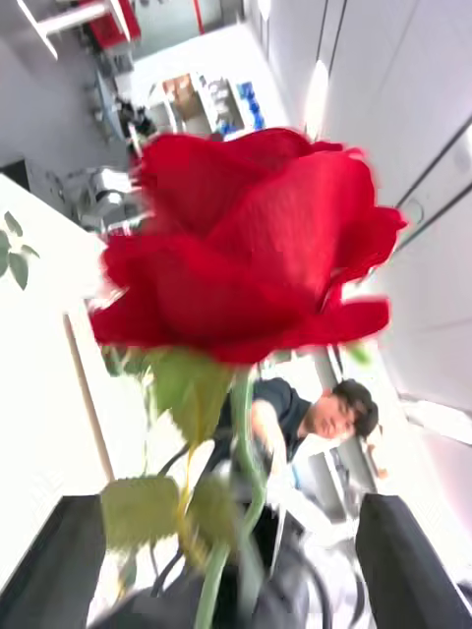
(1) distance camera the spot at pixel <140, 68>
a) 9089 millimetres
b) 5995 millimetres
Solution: b
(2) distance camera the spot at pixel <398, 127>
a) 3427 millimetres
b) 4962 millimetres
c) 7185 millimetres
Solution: a
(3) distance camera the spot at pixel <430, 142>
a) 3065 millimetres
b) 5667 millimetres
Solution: a
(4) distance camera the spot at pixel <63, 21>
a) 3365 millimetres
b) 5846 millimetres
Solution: a
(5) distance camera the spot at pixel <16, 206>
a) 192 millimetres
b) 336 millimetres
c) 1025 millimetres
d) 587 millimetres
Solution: d
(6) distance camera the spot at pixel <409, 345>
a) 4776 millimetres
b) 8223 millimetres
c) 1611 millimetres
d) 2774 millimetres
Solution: a
